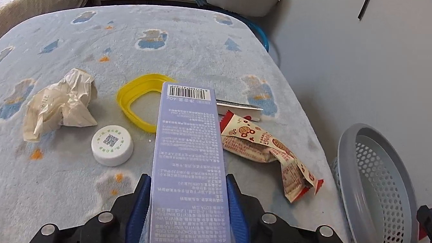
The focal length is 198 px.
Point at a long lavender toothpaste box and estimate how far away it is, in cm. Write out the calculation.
Location: (189, 173)
Endpoints: (150, 189), (226, 189)
Size in the image = 226 - 150 = 76 px
Physical size ~ 4.1 cm
Depth = focal length * physical size / size in the image = 198 * 4.1 / 76 = 10.7 cm
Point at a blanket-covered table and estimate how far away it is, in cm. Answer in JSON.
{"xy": [89, 44], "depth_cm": 28.7}
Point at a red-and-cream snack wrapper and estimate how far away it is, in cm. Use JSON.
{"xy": [269, 153], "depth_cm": 16.8}
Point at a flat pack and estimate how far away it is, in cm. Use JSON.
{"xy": [240, 108], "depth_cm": 21.9}
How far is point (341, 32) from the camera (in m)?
0.414
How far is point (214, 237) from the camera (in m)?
0.086
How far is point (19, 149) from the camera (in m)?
0.155
